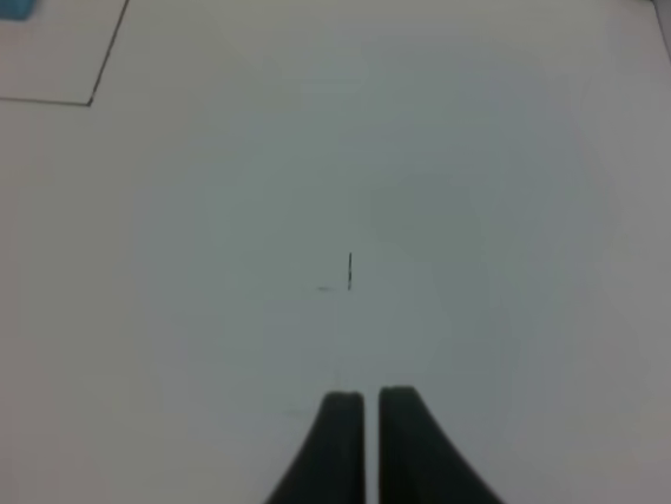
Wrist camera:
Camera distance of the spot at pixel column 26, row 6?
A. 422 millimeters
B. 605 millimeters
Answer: B
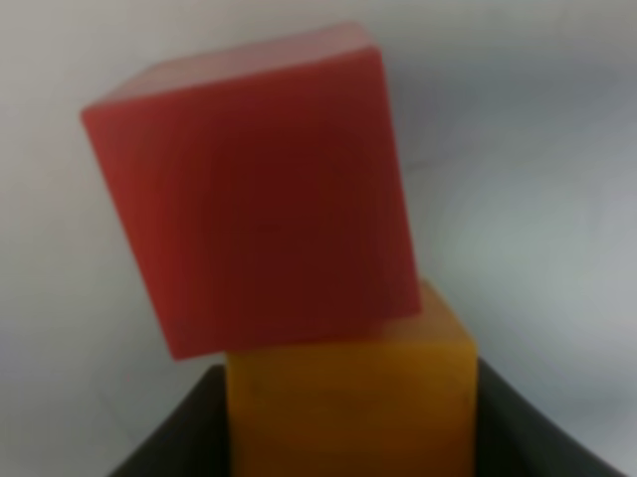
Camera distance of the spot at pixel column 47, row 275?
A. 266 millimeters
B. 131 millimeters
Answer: B
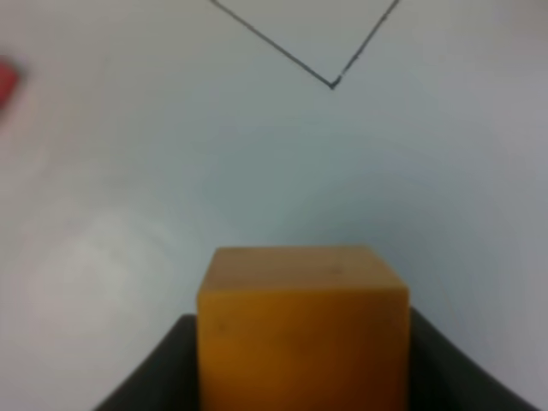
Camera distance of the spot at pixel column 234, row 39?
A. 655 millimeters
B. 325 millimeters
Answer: B
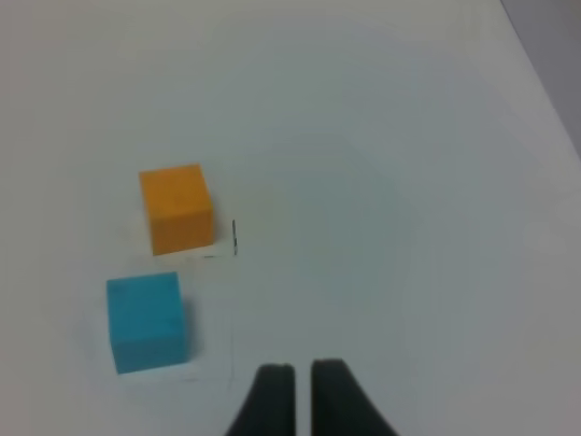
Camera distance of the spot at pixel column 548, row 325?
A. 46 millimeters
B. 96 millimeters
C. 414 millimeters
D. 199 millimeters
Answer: C
